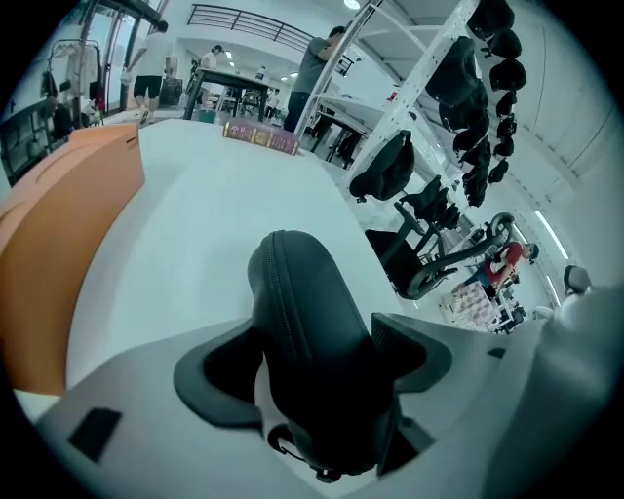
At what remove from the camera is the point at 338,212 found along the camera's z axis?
28.5cm

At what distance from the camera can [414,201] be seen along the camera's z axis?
685 mm

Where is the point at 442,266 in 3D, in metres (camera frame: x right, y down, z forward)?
(0.884, 0.132, 0.821)

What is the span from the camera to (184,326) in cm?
7.8

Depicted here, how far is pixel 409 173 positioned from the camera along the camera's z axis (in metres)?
0.386

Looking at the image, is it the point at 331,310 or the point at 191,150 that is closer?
the point at 331,310

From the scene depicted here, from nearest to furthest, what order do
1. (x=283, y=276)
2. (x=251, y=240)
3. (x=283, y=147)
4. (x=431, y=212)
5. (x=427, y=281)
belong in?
(x=283, y=276) → (x=251, y=240) → (x=283, y=147) → (x=431, y=212) → (x=427, y=281)

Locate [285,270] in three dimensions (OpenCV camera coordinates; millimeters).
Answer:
(-20, 16, 103)

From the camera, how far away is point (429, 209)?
0.771 m

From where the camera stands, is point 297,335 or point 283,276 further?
point 283,276

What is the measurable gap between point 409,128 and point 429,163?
0.263 meters

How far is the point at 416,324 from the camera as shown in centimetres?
8.3

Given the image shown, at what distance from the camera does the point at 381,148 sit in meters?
0.352

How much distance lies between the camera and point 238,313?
10.2cm

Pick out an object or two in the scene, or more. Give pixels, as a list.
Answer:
- black glasses case [292, 292]

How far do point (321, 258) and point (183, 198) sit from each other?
7.30 inches

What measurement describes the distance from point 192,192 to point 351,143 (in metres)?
3.441

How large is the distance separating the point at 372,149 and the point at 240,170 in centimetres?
35.5
